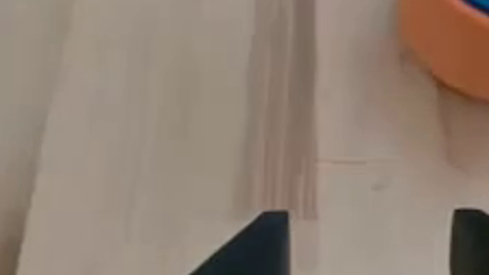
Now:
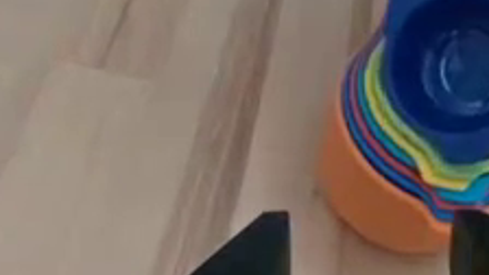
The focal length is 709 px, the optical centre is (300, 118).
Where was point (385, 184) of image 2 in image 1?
[487, 21]
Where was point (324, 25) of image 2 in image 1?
out of view
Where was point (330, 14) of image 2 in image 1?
out of view
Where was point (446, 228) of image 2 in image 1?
out of view
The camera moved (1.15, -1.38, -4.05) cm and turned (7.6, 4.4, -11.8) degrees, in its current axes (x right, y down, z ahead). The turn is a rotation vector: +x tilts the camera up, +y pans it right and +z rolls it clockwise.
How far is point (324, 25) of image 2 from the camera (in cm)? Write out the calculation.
Same point in image 1: out of view, so can't triangulate
Estimated depth ≈ 36.5 cm
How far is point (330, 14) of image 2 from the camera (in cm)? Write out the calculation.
Same point in image 1: out of view, so can't triangulate
Estimated depth ≈ 37.0 cm
